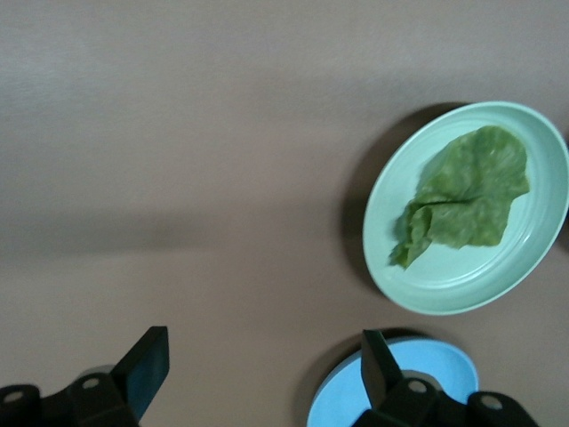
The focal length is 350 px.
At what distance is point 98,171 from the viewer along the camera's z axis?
10.19 inches

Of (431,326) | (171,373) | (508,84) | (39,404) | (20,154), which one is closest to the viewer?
(39,404)

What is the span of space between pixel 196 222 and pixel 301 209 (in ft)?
0.292

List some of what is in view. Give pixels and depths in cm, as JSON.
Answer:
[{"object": "lettuce", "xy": [467, 197], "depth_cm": 30.6}]

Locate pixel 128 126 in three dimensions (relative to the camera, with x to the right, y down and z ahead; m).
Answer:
(-0.117, -0.066, 0.252)

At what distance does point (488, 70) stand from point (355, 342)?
281mm

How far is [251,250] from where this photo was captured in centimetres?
30.4

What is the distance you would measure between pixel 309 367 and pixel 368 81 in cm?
28.5

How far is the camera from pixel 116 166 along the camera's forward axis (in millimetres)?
260

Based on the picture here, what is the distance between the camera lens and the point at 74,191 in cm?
26.1

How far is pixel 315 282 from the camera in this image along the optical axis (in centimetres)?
32.7

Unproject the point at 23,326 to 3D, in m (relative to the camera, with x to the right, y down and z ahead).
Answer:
(-0.226, 0.094, 0.292)

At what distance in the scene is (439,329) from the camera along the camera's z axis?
0.376 metres

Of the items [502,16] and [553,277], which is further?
[553,277]

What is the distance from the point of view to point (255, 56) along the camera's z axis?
9.83 inches

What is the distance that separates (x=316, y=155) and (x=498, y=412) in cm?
22.0

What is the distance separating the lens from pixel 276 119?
268mm
